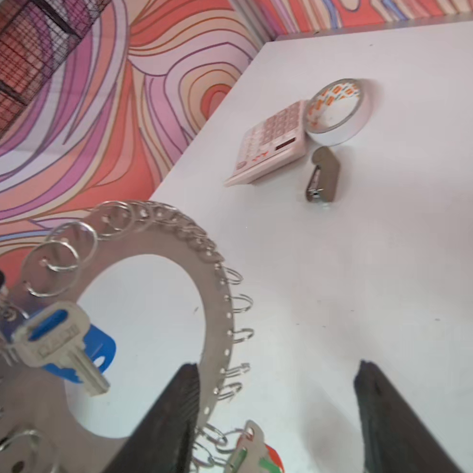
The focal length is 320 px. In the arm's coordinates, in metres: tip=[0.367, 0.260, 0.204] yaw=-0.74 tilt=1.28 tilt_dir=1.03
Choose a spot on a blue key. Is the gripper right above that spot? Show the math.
Blue key: at (103, 347)
Going straight down, the gripper lands at: (429, 455)
Offset right in the image ≈ -0.085 m
Offset up in the image ≈ 0.027 m
Image right, in the arm's axes = (cos(yaw), sin(yaw)) = (cos(-0.74), sin(-0.74)) = (0.738, -0.674)
Image up, in the arm's axes = (-sin(yaw), cos(yaw)) = (0.674, 0.738)
Move = offset right · image right + offset up · image up = -0.085 · (0.738, -0.674) + 0.027 · (0.674, 0.738) = (-0.045, 0.077) m
Target = tip + move = (0.367, 0.260) + (-0.045, 0.077) = (0.322, 0.337) m
Length of the move = √((-0.045)² + 0.077²) = 0.089 m
Lined up (within 0.02 m)? 0.089 ≥ 0.02, so no
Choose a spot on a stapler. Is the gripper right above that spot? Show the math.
Stapler: at (321, 175)
Going straight down, the gripper lands at: (429, 455)
Offset right in the image ≈ -0.032 m
Offset up in the image ≈ 0.243 m
Image right, in the arm's axes = (cos(yaw), sin(yaw)) = (cos(-0.74), sin(-0.74)) = (0.738, -0.674)
Image up, in the arm's axes = (-sin(yaw), cos(yaw)) = (0.674, 0.738)
Move = offset right · image right + offset up · image up = -0.032 · (0.738, -0.674) + 0.243 · (0.674, 0.738) = (0.140, 0.201) m
Target = tip + move = (0.367, 0.260) + (0.140, 0.201) = (0.507, 0.461) m
Length of the move = √(0.140² + 0.201²) = 0.245 m
Lined up (within 0.02 m)? 0.245 ≥ 0.02, so no
